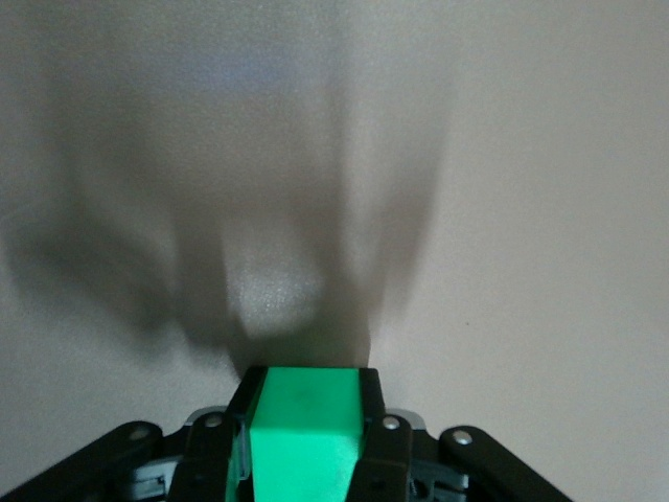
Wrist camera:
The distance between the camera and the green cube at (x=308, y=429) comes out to 119 millimeters.
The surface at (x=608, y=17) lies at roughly 133 millimeters from the camera.
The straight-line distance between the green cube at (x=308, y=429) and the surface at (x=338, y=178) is 79 millimeters.
